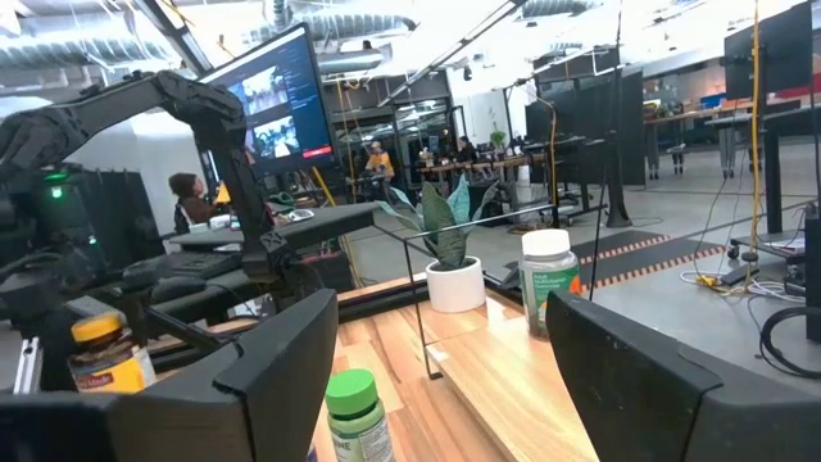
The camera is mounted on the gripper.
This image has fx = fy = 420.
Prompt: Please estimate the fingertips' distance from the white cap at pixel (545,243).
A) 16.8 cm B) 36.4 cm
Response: B)

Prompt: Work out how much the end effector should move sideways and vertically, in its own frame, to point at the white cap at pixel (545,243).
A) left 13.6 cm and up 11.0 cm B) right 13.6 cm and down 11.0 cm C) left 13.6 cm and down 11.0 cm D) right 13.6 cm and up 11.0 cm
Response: B)

